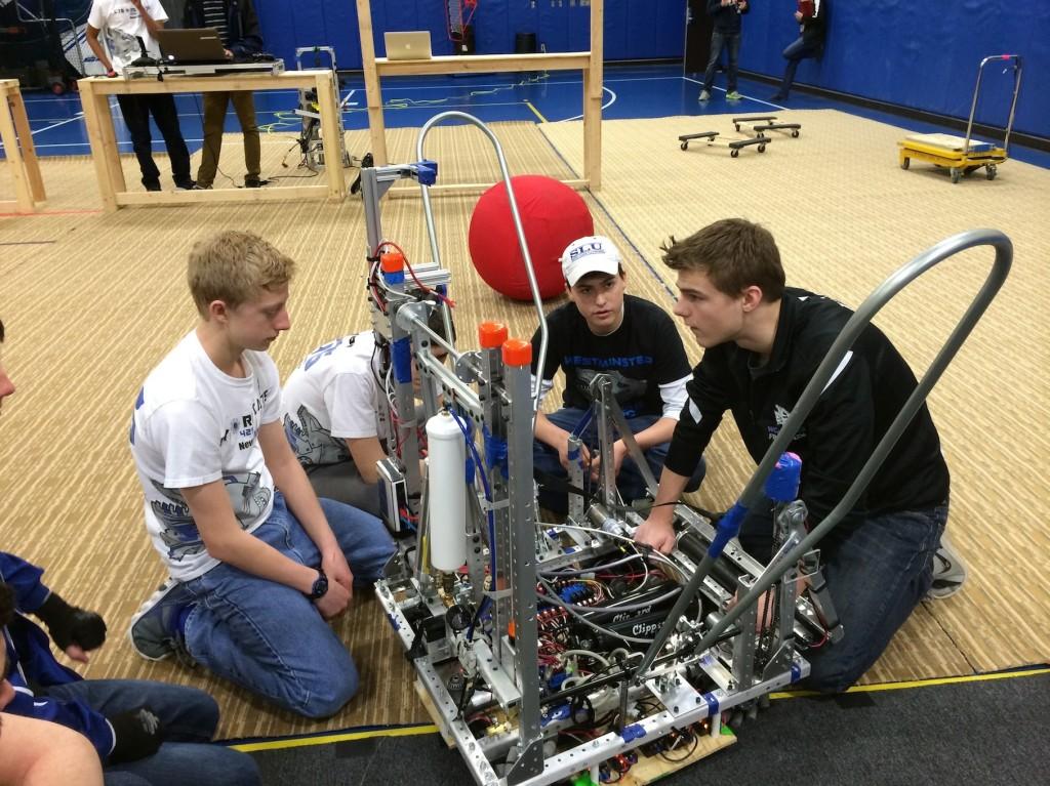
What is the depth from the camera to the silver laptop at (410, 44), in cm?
628.9
